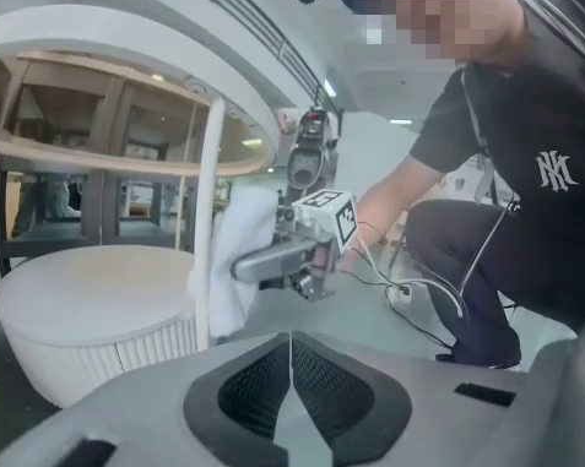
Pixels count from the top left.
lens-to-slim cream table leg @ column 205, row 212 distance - 5.8 inches
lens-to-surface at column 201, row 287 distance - 6.1 inches
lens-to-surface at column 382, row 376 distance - 2.2 inches
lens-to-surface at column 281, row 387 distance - 3.5 inches
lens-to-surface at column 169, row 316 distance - 8.3 inches
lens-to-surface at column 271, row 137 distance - 8.3 inches
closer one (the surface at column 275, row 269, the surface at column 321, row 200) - the surface at column 275, row 269
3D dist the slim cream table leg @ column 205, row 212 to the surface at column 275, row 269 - 3.7 inches
